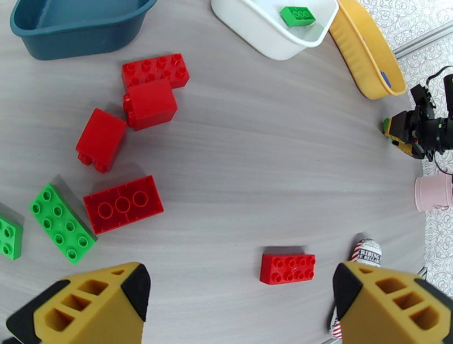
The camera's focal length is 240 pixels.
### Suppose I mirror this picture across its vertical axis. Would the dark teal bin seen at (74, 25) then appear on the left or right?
Right

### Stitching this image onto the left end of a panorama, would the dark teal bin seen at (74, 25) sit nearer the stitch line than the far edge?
No

